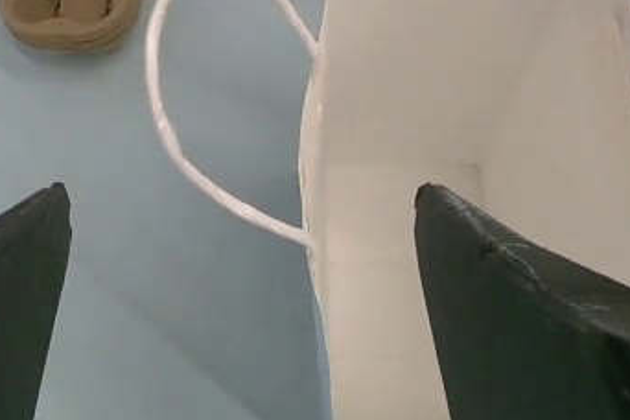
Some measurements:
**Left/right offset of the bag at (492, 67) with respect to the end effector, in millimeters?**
130 millimeters right

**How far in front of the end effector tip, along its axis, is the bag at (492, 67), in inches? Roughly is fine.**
7 inches

